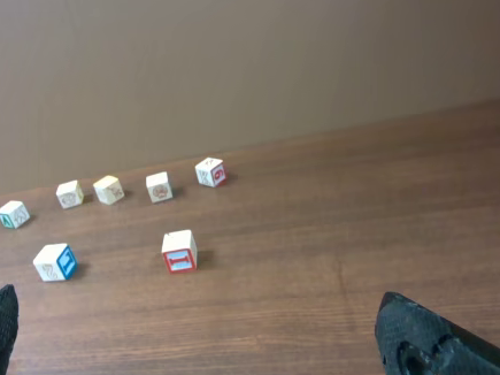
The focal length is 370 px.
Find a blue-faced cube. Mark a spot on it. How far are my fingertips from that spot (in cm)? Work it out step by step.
Where the fingertips would meet: at (196, 309), depth ≈ 9.5 cm
Blue-faced cube: at (56, 263), depth ≈ 40.8 cm
Ahead = object depth - fingertip depth = 40.8 - 9.5 = 31.3 cm
Right of the fingertips ≈ -15.4 cm
Down from the fingertips ≈ 6.6 cm
Total distance = sqrt(ahead^2 + right^2 + down^2) = sqrt(31.3^2 + (-15.4)^2 + 6.6^2) = 35.5 cm
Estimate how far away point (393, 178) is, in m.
0.446
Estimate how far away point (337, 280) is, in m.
0.330
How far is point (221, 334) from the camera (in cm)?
30.8
